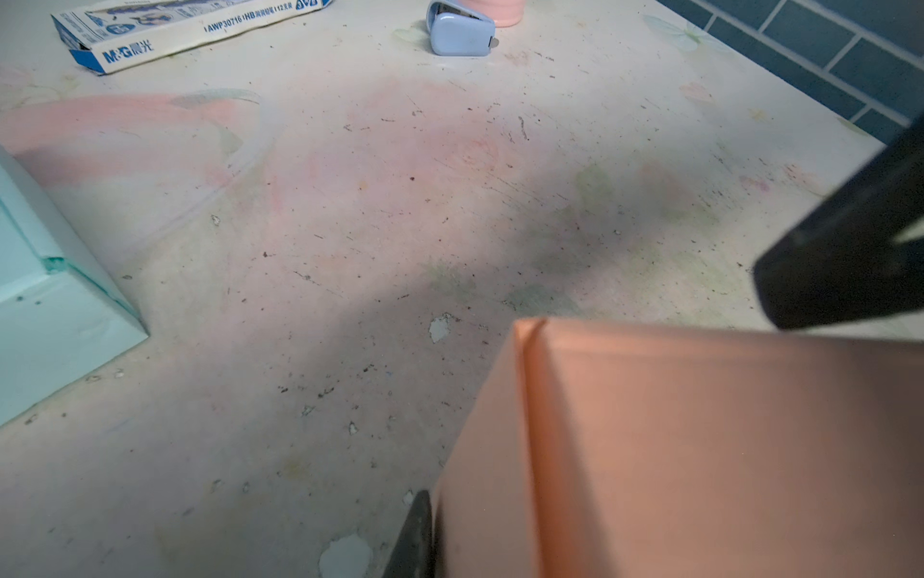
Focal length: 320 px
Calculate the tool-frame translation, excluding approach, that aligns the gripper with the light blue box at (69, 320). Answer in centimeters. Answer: left 14 / up 3
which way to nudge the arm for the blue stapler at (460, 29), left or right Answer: right
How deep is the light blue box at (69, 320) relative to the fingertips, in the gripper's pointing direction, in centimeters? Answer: 5
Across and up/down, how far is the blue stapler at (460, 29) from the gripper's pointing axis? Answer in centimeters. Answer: right 1 / up 17
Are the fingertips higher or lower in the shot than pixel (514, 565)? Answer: higher
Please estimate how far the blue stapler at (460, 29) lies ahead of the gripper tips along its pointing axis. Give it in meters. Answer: 0.30
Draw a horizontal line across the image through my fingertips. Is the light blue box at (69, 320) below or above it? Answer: above
